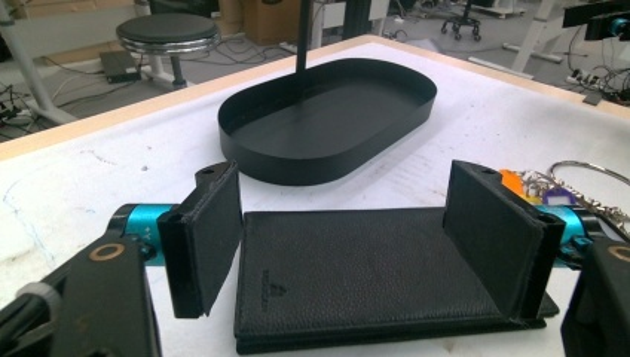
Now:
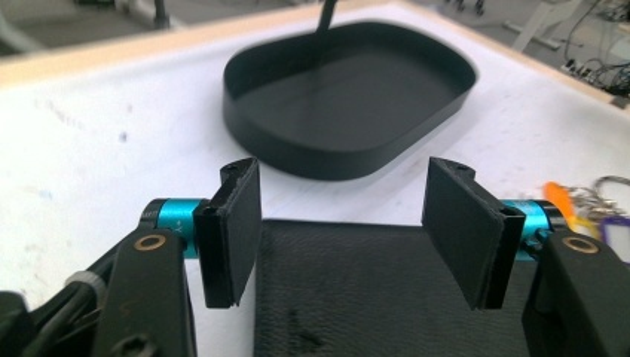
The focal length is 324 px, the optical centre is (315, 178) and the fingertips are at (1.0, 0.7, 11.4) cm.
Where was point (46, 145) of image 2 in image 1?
[90, 179]
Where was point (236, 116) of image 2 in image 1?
[230, 145]
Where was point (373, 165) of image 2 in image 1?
[342, 170]
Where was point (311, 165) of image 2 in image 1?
[288, 173]
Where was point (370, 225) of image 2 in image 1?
[341, 211]
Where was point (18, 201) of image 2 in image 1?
[72, 217]
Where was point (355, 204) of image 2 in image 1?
[328, 201]
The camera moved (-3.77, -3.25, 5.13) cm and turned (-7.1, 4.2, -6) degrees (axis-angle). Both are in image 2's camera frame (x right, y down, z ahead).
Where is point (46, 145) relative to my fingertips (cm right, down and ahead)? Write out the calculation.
Match in image 1: (90, 179)
Lens distortion: small
With the camera's turn undone = (90, 179) rotated by (7.1, -4.2, 6) degrees = (53, 111)
Shift in y = 111 - 145 = -34 px
Pixels from centre = 111 - 178 = -67 px
Depth = (focal length × move down - pixels from centre × move ahead) / shift = (324 × (-3.25) - (-67) × 5.13) / (-34) = (-1053 - (-343.71)) / (-34) = -709.29 / (-34) = 20.9 cm
Right of the camera ≈ -17.6 cm
Down from the camera ≈ -2.2 cm
Offset = (right, down, depth) - fingertips = (-17.6, -2.2, 20.9) - (1.0, 0.7, 11.4) = (-18.6, -2.9, 9.5) cm
Between the fingers? no
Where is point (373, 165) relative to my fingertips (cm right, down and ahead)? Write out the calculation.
Match in image 1: (342, 170)
Lens distortion: small
With the camera's turn undone = (342, 170) rotated by (7.1, -4.2, 6) degrees = (321, 131)
Shift in x = 321 - 373 = -52 px
Pixels from centre = 321 - 315 = 6 px
Depth = (focal length × move right - pixels from centre × move ahead) / shift = (324 × (-3.77) - 6 × 5.13) / (-52) = (-1221.48 - 30.78) / (-52) = -1252.26 / (-52) = 24.1 cm
Right of the camera = (x - centre x) × depth / focal length = (373 - 315) × 24.1 / 324 = 4.3 cm
Down from the camera = (y - centre y) × depth / focal length = (165 - 178) × 24.1 / 324 = -1.0 cm
Offset = (right, down, depth) - fingertips = (4.3, -1.0, 24.1) - (1.0, 0.7, 11.4) = (3.3, -1.7, 12.7) cm
Between the fingers? no
